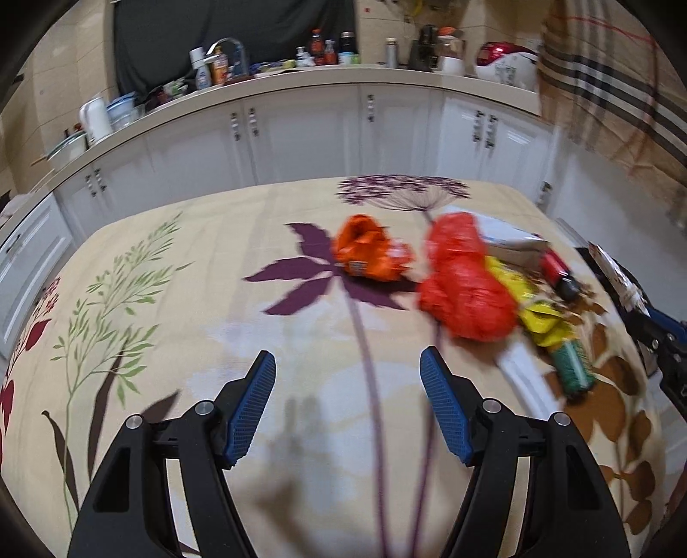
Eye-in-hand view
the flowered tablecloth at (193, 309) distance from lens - 18.4 centimetres
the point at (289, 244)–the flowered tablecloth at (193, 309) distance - 10.3 centimetres
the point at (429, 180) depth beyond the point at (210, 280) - 11.6 centimetres
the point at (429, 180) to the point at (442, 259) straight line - 21.2 centimetres
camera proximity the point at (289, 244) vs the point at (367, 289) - The point at (367, 289)
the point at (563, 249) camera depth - 21.6 centimetres
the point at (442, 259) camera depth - 16.0 centimetres
